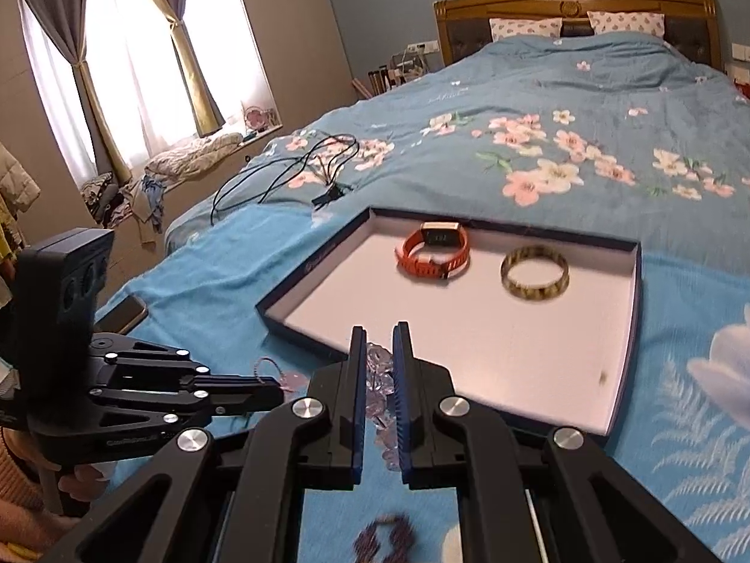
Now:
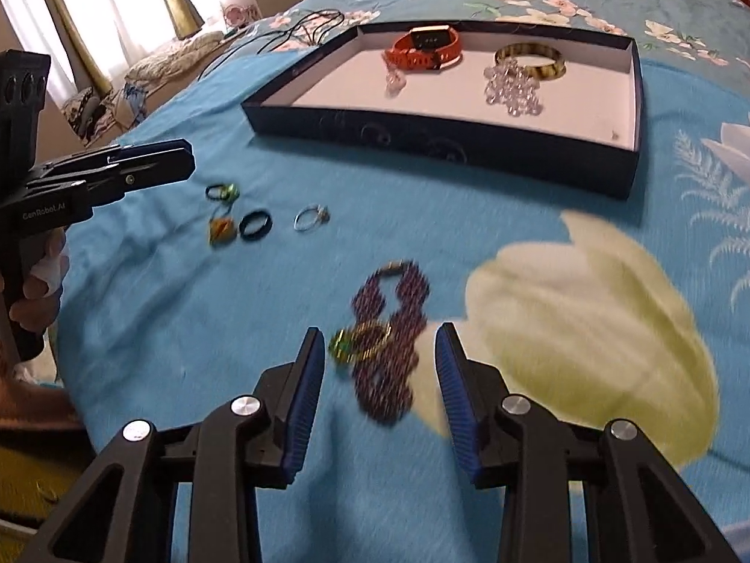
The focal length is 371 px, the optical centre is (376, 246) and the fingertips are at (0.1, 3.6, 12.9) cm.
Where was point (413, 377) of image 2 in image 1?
out of view
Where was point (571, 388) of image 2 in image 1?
out of view
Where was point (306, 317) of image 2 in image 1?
[316, 547]
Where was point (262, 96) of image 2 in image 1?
[276, 297]
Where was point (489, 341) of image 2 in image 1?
out of view
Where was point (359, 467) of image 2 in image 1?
out of view
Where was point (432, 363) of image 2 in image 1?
out of view
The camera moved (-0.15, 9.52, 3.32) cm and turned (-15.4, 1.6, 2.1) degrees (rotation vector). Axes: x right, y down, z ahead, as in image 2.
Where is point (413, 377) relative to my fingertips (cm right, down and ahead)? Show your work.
Same point in image 1: out of view, so can't triangulate
Estimated depth ≈ 13.6 cm
Right of the camera ≈ 1.4 cm
Down from the camera ≈ 5.0 cm
From the fingertips = (right, down, depth) − fingertips = (1.4, 5.0, 13.6) − (0.1, 3.6, 12.9) = (1.3, 1.4, 0.7) cm
Is that point where the fingertips would close? maybe
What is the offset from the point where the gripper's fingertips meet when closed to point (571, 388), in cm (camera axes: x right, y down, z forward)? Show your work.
Same point in image 1: out of view, so can't triangulate
Estimated depth ≈ 11.5 cm
Right of the camera ≈ 7.2 cm
Down from the camera ≈ 5.2 cm
From the fingertips = (right, down, depth) − fingertips = (7.2, 5.2, 11.5) − (0.1, 3.6, 12.9) = (7.1, 1.6, -1.4) cm
Is that point where the fingertips would close? no
